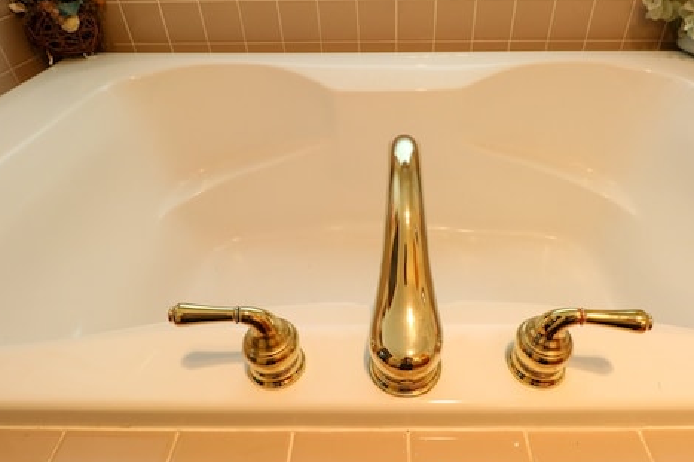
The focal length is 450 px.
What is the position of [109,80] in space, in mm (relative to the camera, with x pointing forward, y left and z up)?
(1072, 526, 334)

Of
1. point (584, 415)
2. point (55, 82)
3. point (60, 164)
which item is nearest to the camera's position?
point (584, 415)

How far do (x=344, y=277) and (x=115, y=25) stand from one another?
84 cm

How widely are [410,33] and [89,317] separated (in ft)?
3.10

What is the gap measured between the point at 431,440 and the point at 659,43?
121 centimetres

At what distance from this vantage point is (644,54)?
1.06 m

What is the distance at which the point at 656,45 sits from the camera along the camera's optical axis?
42.9 inches

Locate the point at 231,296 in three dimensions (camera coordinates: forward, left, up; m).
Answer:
(1.06, 0.26, -0.15)

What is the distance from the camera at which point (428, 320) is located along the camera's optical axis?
0.37m

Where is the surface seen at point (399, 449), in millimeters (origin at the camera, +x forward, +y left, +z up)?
(375, -45, -188)

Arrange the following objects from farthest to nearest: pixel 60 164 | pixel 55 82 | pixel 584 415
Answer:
pixel 55 82 → pixel 60 164 → pixel 584 415

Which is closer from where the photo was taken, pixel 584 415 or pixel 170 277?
pixel 584 415

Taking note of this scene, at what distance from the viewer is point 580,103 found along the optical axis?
106cm

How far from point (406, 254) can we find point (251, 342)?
0.51 feet

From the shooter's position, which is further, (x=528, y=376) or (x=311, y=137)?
(x=311, y=137)

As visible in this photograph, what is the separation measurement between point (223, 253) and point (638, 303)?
981 mm

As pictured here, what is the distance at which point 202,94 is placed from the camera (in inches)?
45.0

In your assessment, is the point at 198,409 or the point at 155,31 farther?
the point at 155,31

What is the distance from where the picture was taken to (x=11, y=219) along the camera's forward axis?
31.6 inches

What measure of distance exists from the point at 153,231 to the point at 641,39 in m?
1.29

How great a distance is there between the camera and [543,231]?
3.68 ft

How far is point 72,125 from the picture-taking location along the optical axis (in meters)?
0.96

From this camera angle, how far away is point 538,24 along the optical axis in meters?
1.08
